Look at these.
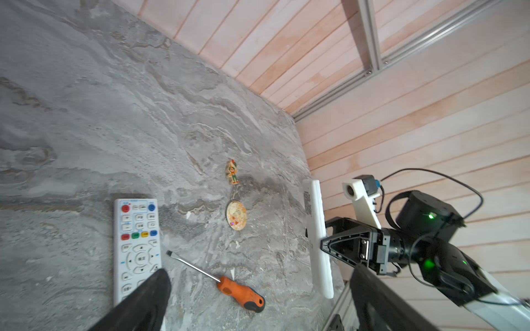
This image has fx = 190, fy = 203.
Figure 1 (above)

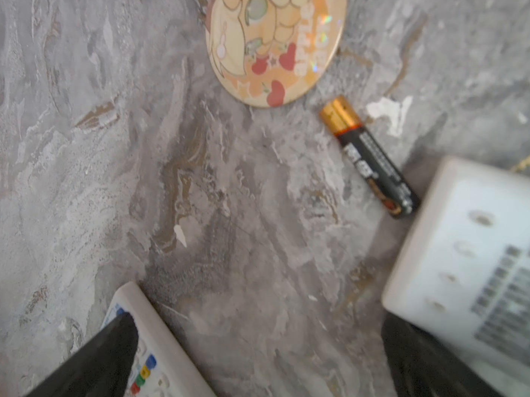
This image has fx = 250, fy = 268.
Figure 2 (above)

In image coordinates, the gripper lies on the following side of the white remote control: right.
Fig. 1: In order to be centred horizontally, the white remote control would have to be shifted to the right.
